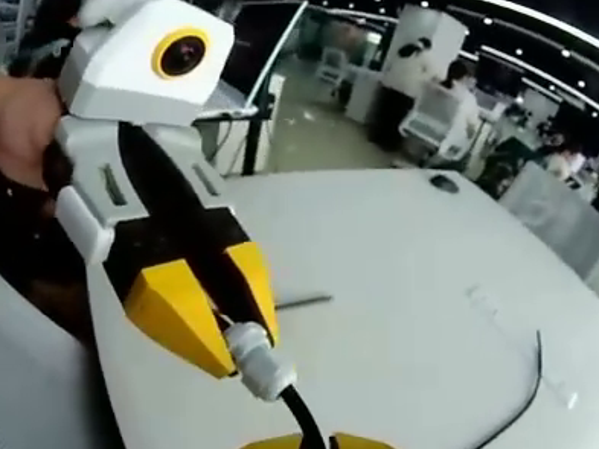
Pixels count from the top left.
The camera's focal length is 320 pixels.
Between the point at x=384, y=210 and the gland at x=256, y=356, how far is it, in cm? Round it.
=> Roughly 64 centimetres in a straight line.
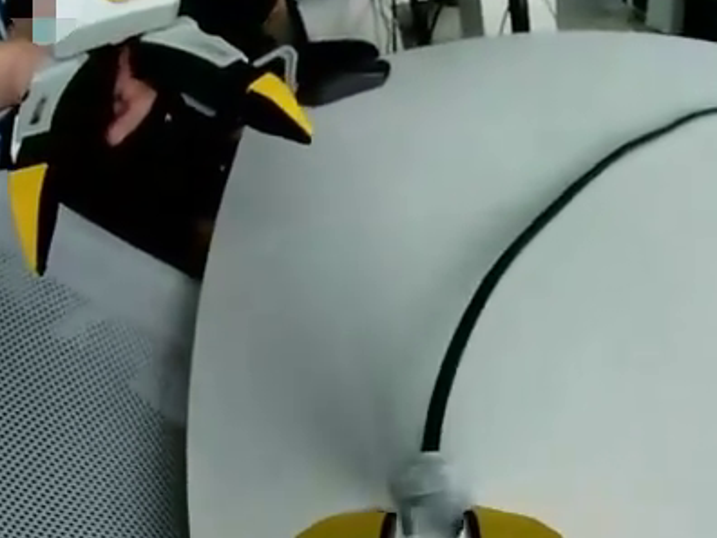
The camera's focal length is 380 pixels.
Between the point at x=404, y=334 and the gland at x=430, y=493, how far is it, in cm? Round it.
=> Roughly 8 centimetres in a straight line.
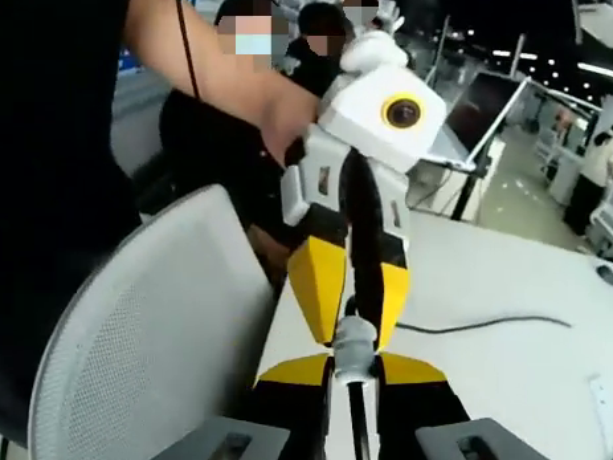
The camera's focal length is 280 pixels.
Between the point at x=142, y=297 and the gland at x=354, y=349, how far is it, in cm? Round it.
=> Roughly 24 centimetres in a straight line.
